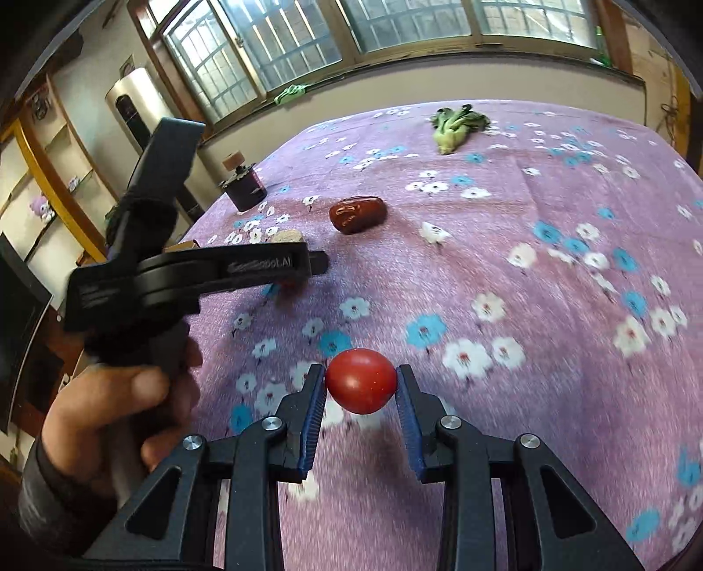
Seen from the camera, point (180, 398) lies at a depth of 0.112 m.
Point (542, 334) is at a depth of 0.124 m.
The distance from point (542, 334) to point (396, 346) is 0.086 m.
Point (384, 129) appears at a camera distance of 0.422 m.
